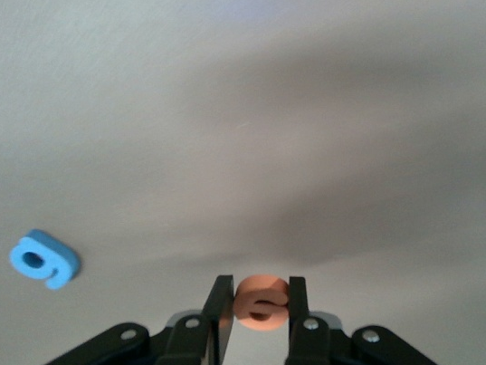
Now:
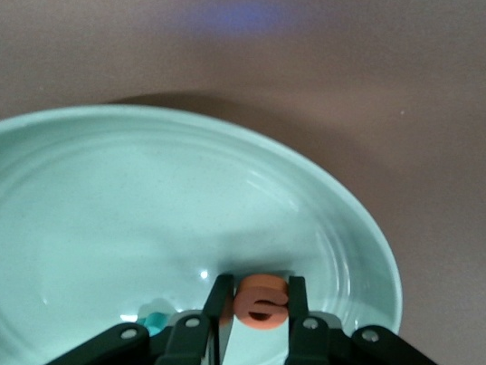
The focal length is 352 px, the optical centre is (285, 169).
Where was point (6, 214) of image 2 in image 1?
out of view
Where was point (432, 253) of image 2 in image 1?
out of view
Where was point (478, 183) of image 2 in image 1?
out of view
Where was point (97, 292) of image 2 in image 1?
out of view
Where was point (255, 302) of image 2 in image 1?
moved
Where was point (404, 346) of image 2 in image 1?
on the gripper
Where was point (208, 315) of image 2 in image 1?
on the gripper
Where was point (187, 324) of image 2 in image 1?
on the gripper
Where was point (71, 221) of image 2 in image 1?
out of view
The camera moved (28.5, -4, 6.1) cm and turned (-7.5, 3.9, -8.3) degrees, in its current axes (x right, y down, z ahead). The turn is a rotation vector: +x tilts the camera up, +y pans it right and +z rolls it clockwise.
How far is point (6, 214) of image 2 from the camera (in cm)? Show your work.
In image 1: out of view, so can't triangulate
Depth ≈ 13.2 cm
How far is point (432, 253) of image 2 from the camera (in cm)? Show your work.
In image 1: out of view, so can't triangulate
Depth ≈ 16.2 cm
